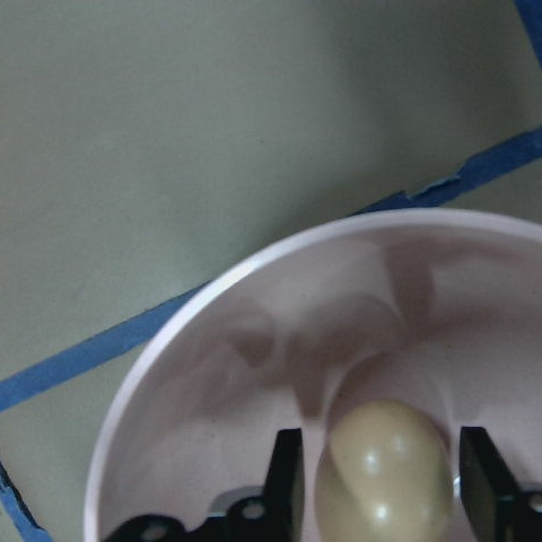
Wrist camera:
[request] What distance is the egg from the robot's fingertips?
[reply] 1.6 cm
